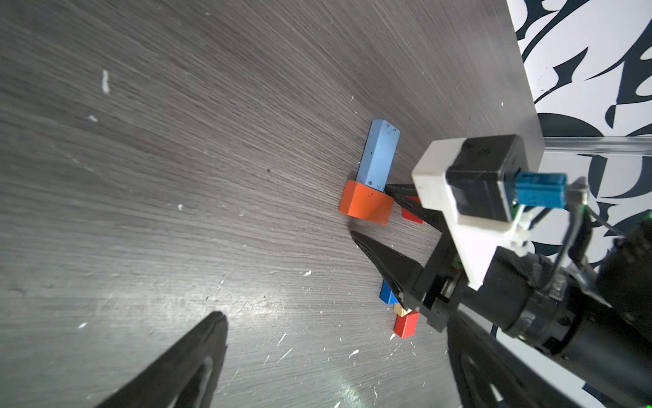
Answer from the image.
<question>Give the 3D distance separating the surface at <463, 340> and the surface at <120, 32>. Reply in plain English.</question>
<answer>~20 cm</answer>
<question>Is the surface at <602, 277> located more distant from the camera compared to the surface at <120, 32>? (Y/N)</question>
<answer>Y</answer>
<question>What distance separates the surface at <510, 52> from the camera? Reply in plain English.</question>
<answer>It's about 41 cm away.</answer>
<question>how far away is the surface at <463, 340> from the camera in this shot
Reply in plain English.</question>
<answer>The camera is 8 cm from the surface at <463, 340>.</answer>
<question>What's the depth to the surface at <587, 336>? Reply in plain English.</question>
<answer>13 cm.</answer>
